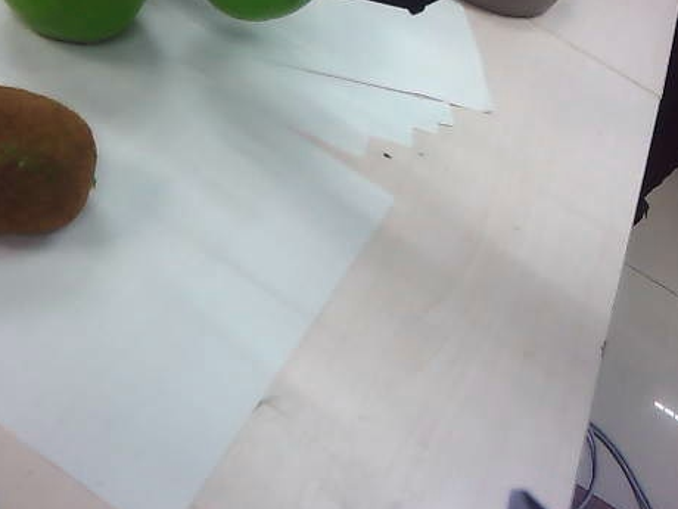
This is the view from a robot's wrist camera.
(1) how far away is pixel <621, 171> from the camera in this shot
In inches, please. Roughly is fine.
Solution: 18 inches.
(2) Is pixel <326, 281> nearer the camera than pixel <90, 393>, or is it the reverse?
Solution: Pixel <90, 393>.
(3) Depth to pixel <491, 382>, please. In inches, please. Roughly is fine.
Solution: 13 inches.
(4) Roughly how far is pixel <223, 92> from pixel <491, 382> in the actual scene (inches)? Roughly is fine.
Solution: 8 inches.
(5) What is the distance between pixel <465, 236> and pixel <326, 281>, measured point to point (inches)? Roughly is fine.
Solution: 4 inches.
(6) Quick one: pixel <84, 244> nearer the lens than pixel <223, 92>?
Solution: Yes.
(7) Find the distance between pixel <621, 171> and pixel <90, 393>. In inches, please. Roughly is fine.
Solution: 14 inches.
(8) So how far away from us is pixel <465, 236> in this picture (inches)? Roughly is fine.
Solution: 15 inches.
